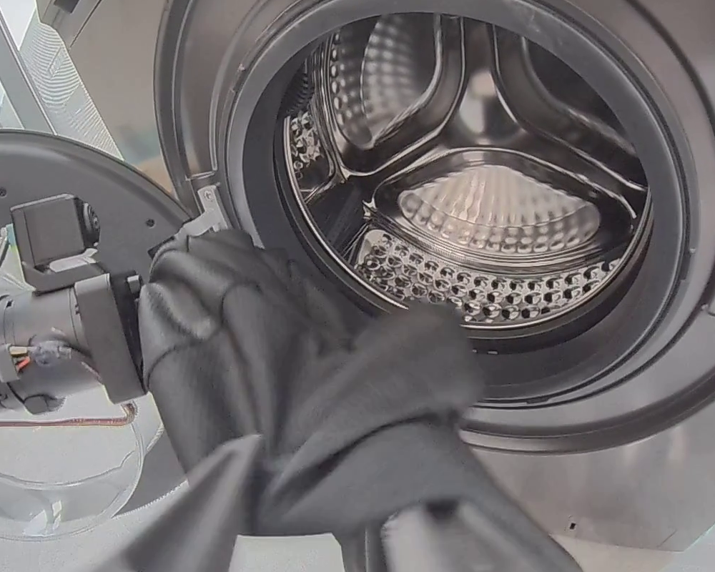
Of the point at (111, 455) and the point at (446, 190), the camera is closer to the point at (111, 455).
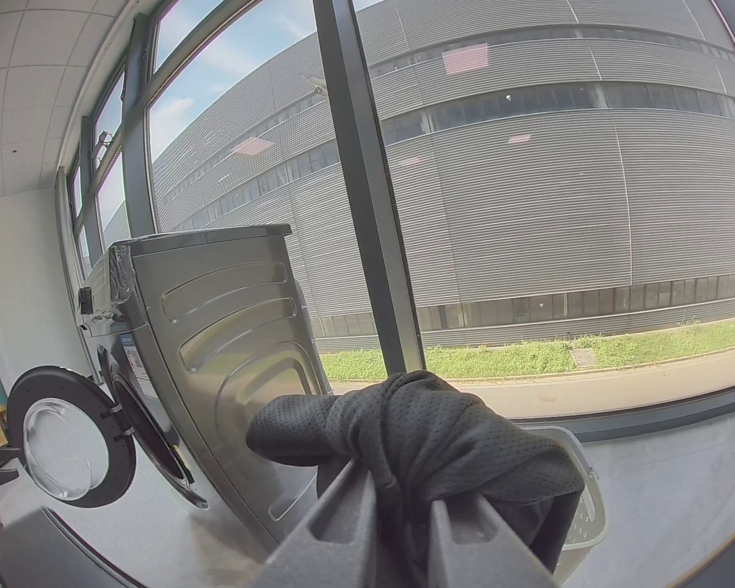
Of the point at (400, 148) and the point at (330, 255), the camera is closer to the point at (400, 148).
